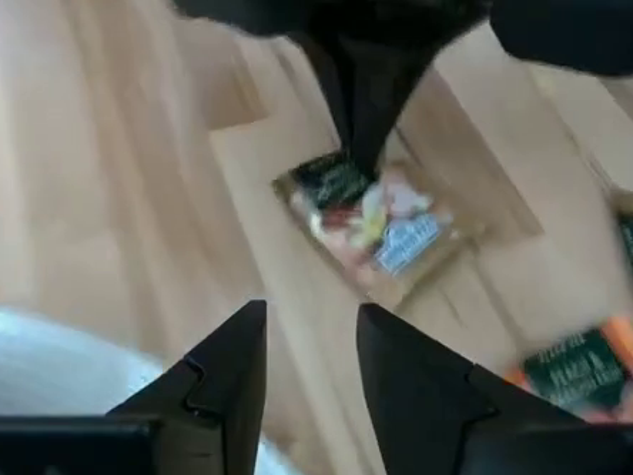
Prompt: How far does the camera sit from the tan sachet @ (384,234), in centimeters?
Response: 21.0 cm

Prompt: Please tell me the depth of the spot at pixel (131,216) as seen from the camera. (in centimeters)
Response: 19.7 cm

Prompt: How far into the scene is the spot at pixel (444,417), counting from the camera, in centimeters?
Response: 6.7 cm

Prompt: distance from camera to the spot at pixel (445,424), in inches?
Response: 2.6 in

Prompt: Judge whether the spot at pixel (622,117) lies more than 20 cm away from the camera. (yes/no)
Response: yes

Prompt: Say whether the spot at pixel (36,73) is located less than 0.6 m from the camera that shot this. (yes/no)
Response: yes

